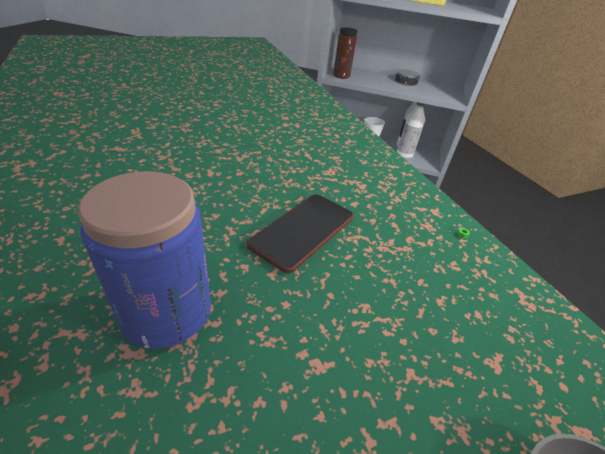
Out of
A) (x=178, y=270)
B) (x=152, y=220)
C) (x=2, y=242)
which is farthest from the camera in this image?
(x=2, y=242)

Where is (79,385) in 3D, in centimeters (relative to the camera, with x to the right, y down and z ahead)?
(-18.2, 12.9, 28.7)

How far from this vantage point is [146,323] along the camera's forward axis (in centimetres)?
28.7

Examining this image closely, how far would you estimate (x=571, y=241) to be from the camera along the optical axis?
153.4 cm

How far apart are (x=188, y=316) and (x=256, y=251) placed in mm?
128

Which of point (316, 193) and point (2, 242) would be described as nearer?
point (2, 242)

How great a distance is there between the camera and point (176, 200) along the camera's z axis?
260 mm

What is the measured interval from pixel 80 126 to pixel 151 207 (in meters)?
0.491

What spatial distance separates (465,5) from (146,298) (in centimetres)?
135.3

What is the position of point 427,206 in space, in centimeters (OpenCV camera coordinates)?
(18.9, -3.1, 53.0)

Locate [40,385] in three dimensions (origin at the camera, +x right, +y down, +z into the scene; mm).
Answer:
(-212, 128, 284)

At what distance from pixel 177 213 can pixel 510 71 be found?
2233 millimetres

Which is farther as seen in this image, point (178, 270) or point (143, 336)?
point (143, 336)

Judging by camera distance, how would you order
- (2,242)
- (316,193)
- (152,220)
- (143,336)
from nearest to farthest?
(152,220) → (143,336) → (2,242) → (316,193)

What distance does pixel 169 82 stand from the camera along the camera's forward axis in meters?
0.816

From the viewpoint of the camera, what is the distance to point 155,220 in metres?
0.241

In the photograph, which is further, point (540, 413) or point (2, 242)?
point (2, 242)

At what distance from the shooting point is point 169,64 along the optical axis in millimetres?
913

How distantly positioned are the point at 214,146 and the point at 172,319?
15.22 inches

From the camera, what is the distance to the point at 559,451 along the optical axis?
0.269 m

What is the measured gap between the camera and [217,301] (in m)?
0.363

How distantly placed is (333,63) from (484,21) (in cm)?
54.2

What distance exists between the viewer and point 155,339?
30.2cm
